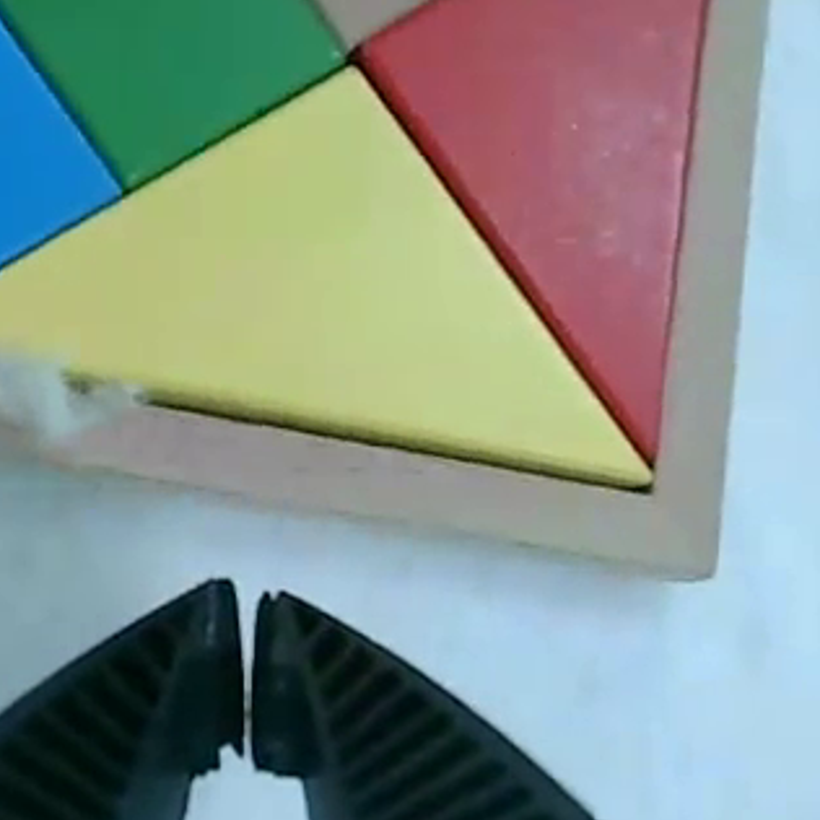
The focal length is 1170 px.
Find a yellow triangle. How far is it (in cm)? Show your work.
Pixel: (294, 281)
Edges: (273, 421), (339, 74)
Size in the image = √((339 - 273)² + (421 - 74)²) = 353 px
True size ≈ 5.2 cm
Depth = focal length × true size / size in the image = 1170 × 5.2 / 353 = 17.2 cm
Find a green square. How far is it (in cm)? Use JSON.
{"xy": [156, 6], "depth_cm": 16.6}
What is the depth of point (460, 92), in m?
0.172
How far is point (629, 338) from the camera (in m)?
0.169
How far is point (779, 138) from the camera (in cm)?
19.1
